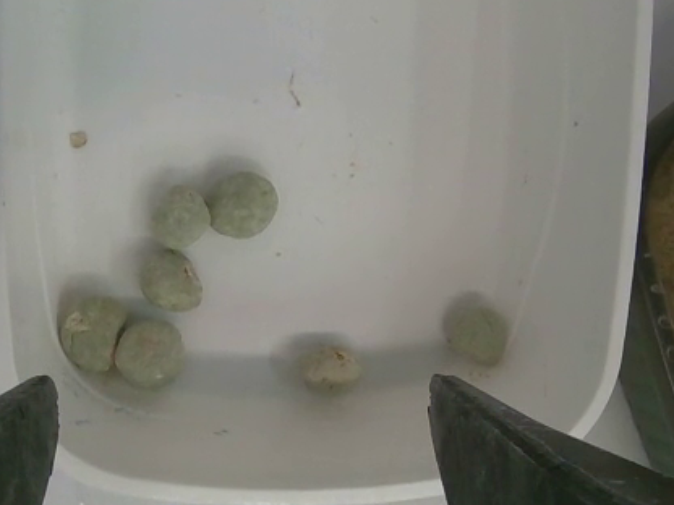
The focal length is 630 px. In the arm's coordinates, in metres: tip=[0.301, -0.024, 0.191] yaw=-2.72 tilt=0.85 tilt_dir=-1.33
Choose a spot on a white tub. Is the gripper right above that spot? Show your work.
White tub: pixel (431, 84)
Spot straight below the gripper: (180, 337)
Offset right in the picture: about 0.138 m
Offset up in the picture: about 0.132 m
Picture right, in the arm's axes = (cos(yaw), sin(yaw)) = (cos(-2.72), sin(-2.72)) = (-0.912, -0.409)
Picture up, in the arm's axes = (-sin(yaw), cos(yaw)) = (0.409, -0.912)
Move = offset right * picture right + offset up * picture up = 0.138 * (-0.912, -0.409) + 0.132 * (0.409, -0.912) = (-0.072, -0.177) m
Goal = tip + move = (0.301, -0.024) + (-0.072, -0.177) = (0.229, -0.201) m
Length of the move = sqrt((-0.072)^2 + (-0.177)^2) = 0.191 m
Lined up (within 0.02 m)? 0.191 >= 0.02, so no
